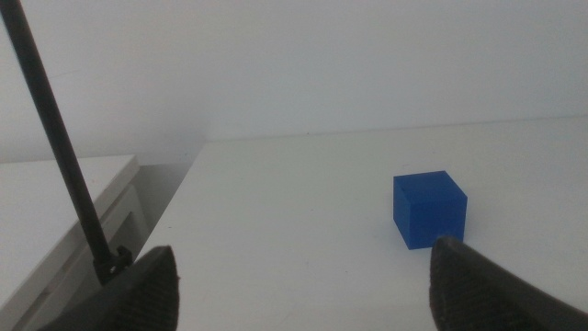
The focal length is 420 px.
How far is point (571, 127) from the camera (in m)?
0.578
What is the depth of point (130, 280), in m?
0.094
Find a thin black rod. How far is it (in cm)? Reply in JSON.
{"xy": [74, 177], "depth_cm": 45.3}
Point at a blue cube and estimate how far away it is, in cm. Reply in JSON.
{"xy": [429, 197], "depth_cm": 36.7}
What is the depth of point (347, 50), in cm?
58.5
